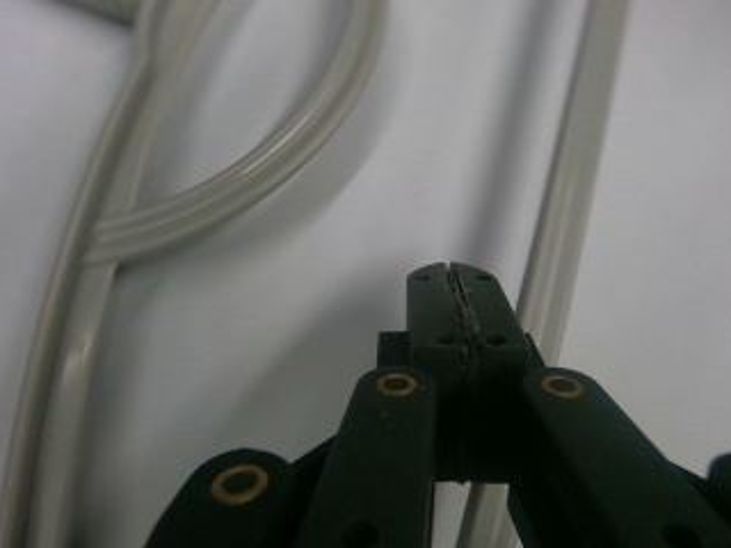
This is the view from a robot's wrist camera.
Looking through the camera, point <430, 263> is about 11.0 centimetres away.
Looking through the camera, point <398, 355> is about 8.7 centimetres away.
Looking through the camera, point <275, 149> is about 10.2 centimetres away.
